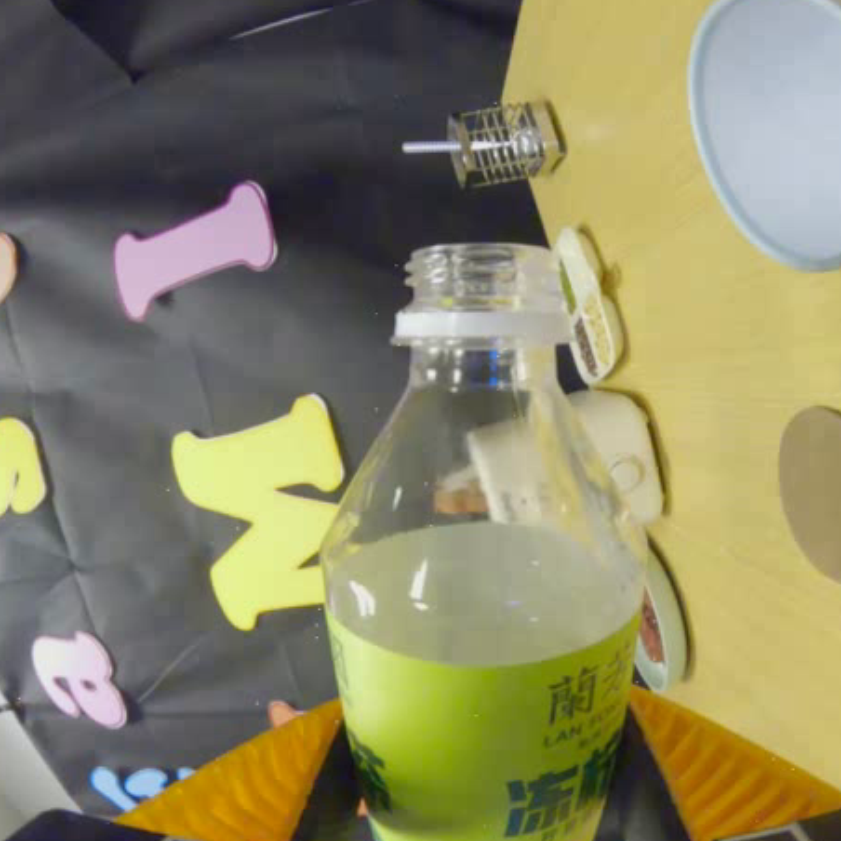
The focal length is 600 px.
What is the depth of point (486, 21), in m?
0.67
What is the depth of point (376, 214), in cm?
72.9
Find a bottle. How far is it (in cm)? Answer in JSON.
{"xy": [480, 551], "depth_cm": 9.0}
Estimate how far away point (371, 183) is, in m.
0.72
